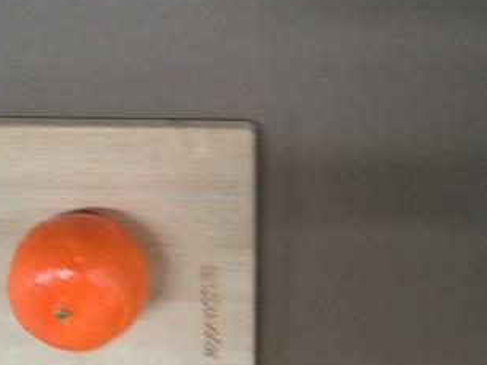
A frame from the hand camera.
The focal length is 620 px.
the orange at x=77, y=284_width (centimeters): 7.4
